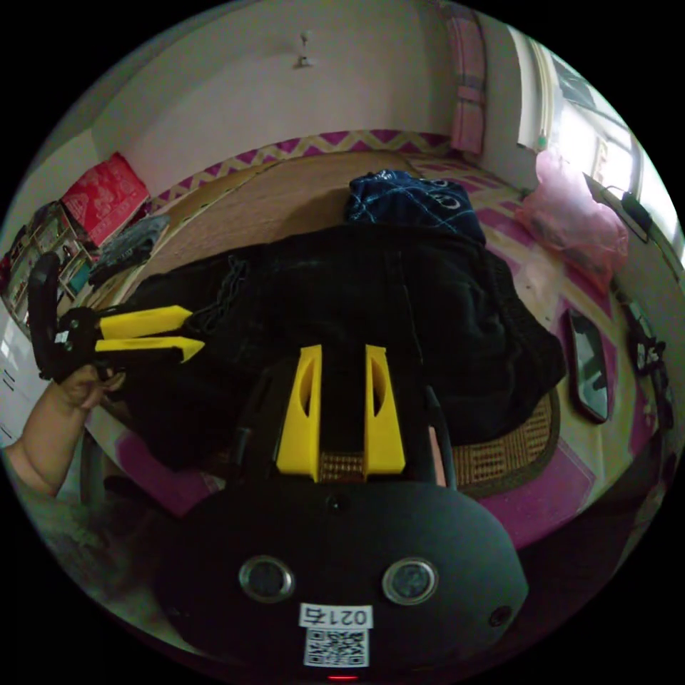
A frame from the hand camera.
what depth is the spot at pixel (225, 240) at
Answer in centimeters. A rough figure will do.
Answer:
43 cm
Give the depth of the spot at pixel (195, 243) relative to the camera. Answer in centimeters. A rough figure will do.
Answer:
47 cm
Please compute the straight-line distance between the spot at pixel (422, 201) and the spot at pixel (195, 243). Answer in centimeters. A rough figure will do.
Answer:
62 cm
